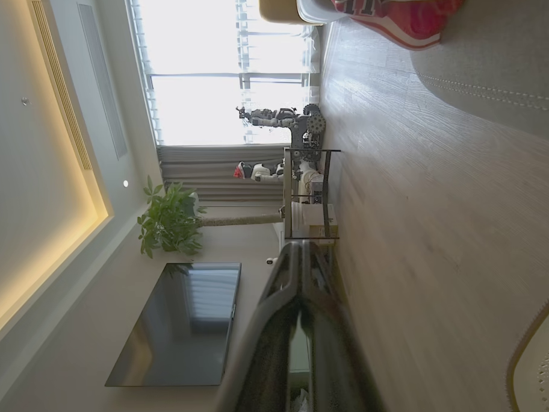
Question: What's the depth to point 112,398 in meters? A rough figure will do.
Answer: It's roughly 2.3 metres from the lens.

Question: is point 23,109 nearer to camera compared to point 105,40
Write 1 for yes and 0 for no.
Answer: 1

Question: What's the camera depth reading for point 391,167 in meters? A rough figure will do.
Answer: Around 1.3 metres.

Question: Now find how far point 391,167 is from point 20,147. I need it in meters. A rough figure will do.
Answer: They're about 3.1 metres apart.

